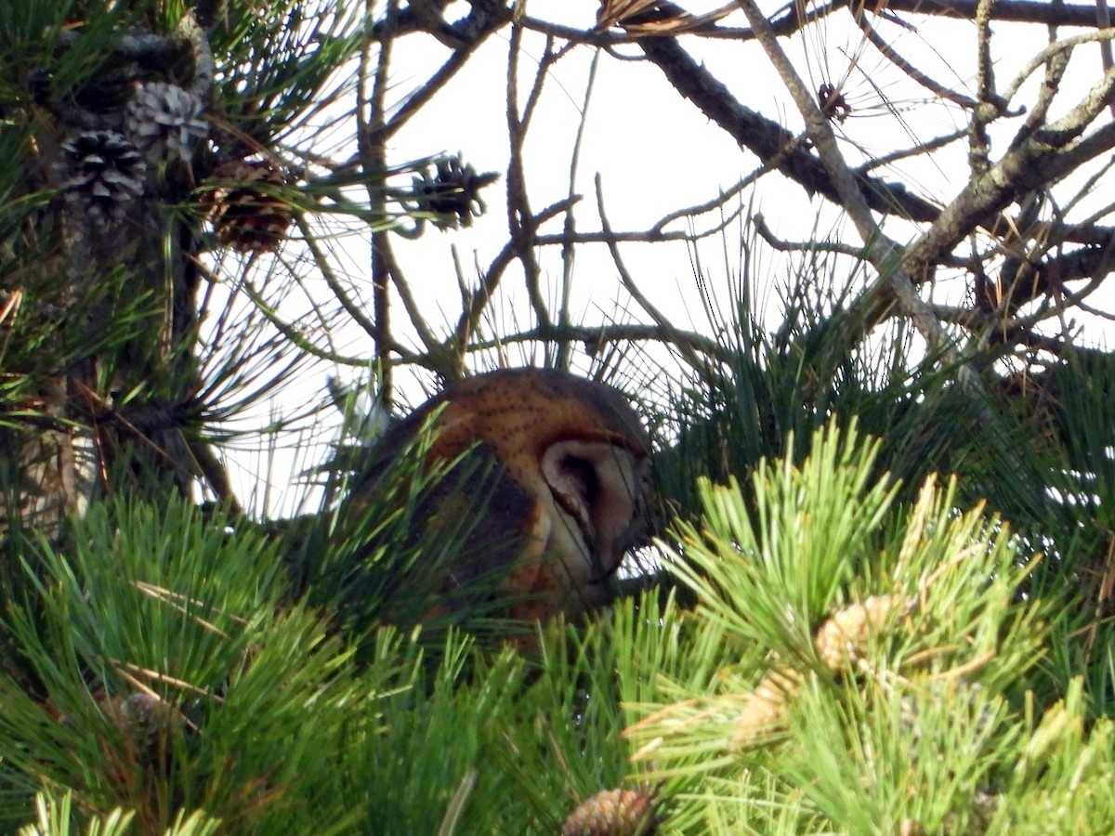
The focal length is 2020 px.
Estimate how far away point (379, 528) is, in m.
1.060
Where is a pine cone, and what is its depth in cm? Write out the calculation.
Pixel: (854, 629)
Opposite edges: (819, 656), (897, 595)
Size in pixels = √((897 - 819)² + (656 - 595)²) = 99 px
Real size ≈ 3.8 cm
Distance = focal length × real size / size in pixels = 2020 × 3.8 / 99 = 77.5 cm
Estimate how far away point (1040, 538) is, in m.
0.985
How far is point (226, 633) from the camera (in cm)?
84.4
